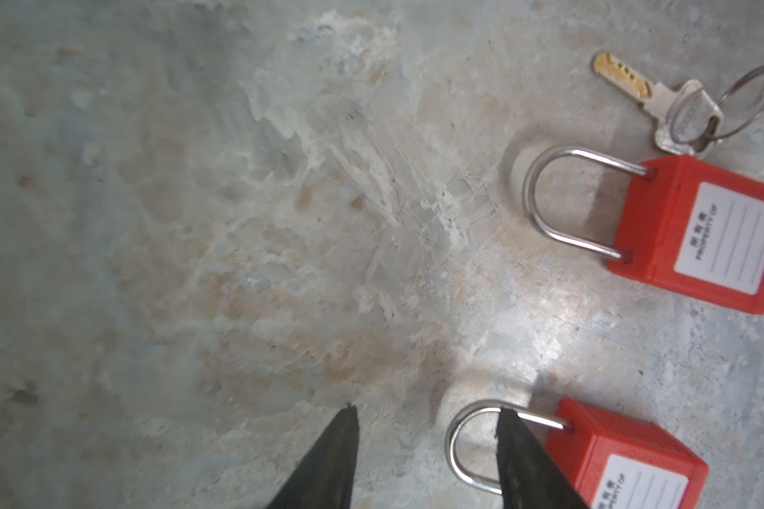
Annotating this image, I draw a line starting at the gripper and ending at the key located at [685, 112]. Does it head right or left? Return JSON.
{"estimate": "right"}

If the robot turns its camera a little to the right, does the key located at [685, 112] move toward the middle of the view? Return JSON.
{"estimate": "yes"}

